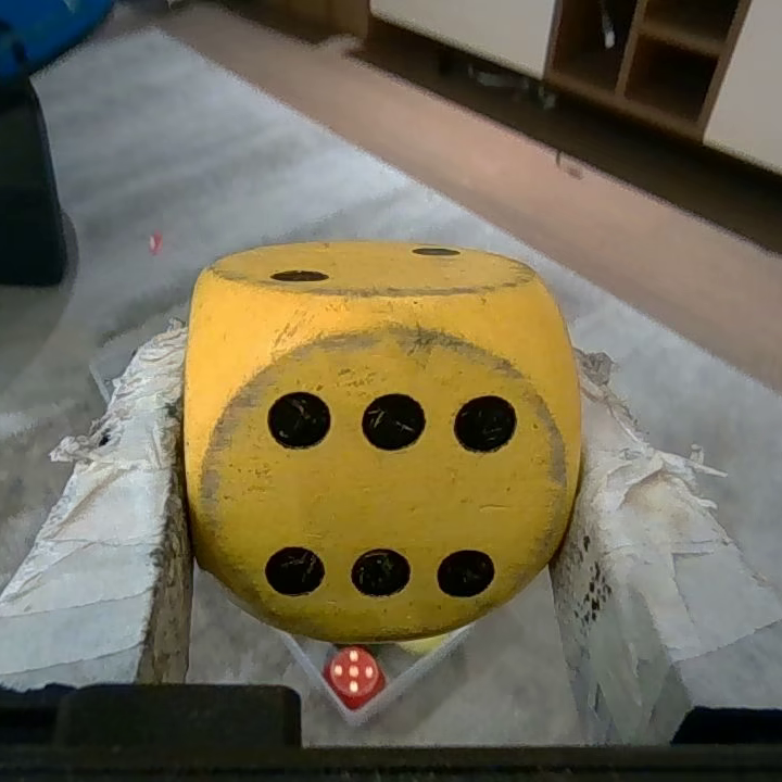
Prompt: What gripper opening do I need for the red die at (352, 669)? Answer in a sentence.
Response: For the red die at (352, 669), the width is 51 millimetres.

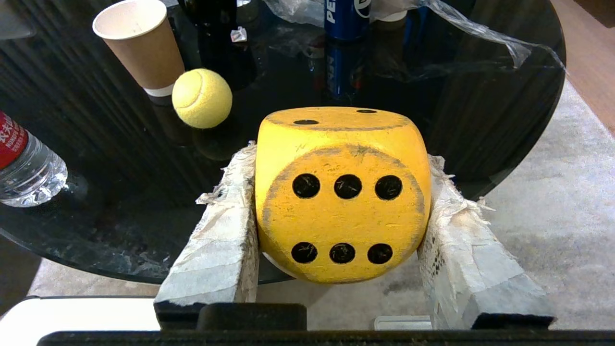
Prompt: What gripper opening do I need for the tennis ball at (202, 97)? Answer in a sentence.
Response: For the tennis ball at (202, 97), the width is 63 millimetres.

